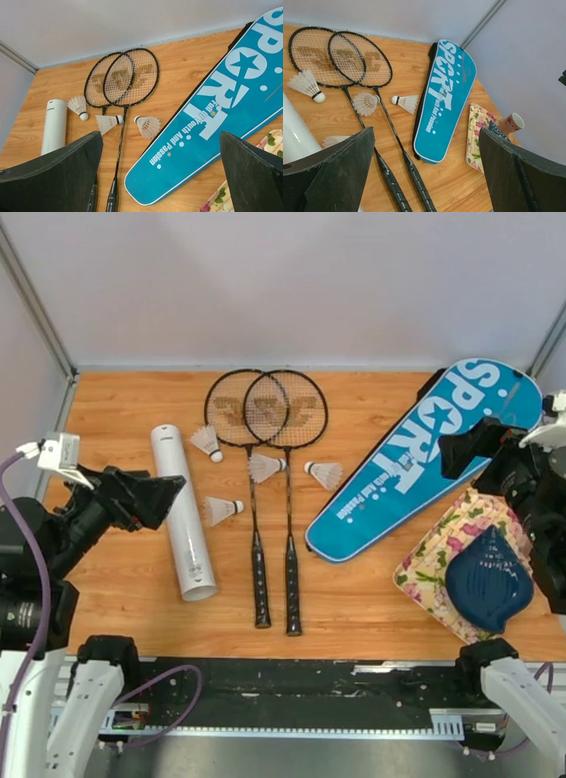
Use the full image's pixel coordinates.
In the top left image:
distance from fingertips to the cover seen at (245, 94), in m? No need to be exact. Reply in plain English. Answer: I'd put it at 0.41 meters.
